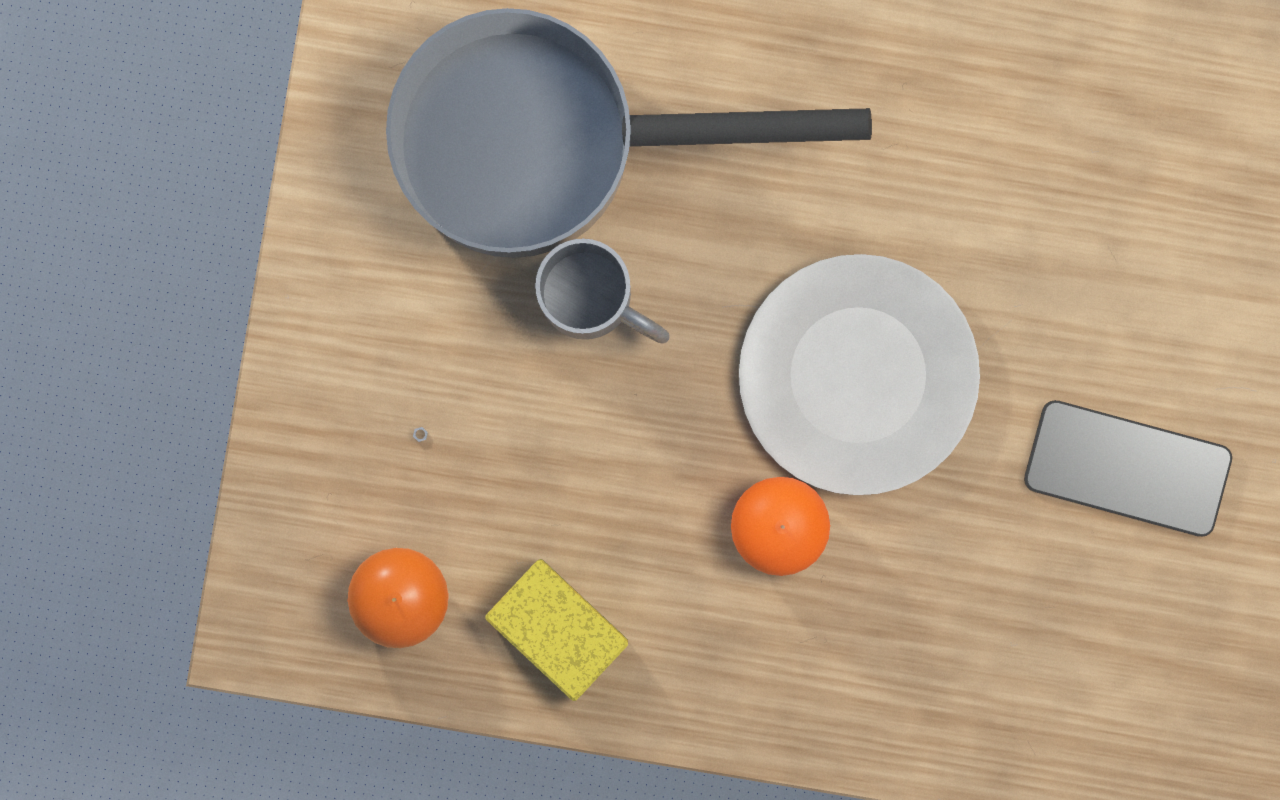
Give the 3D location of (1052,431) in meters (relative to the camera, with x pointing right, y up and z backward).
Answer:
(0.296, -0.023, -2.436)

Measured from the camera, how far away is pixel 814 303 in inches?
95.94

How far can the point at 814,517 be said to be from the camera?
7.825ft

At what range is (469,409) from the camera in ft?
8.021

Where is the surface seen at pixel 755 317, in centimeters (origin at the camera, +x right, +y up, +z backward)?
(8.3, 5.9, -243.0)

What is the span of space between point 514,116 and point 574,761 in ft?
3.517

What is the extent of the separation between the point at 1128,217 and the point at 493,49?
18.67 inches

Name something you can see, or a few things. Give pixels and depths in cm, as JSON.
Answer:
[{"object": "phone", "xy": [1128, 468], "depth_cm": 243.5}, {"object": "mug", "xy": [589, 292], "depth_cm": 244.3}]

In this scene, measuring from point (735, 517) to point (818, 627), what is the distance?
0.110 m

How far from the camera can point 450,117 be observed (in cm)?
244.6

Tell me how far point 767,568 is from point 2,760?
48.35 inches

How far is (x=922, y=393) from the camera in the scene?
2.441m

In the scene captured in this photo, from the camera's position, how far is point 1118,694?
8.003 feet

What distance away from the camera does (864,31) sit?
2451mm

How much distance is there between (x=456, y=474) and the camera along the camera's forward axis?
2.444 m
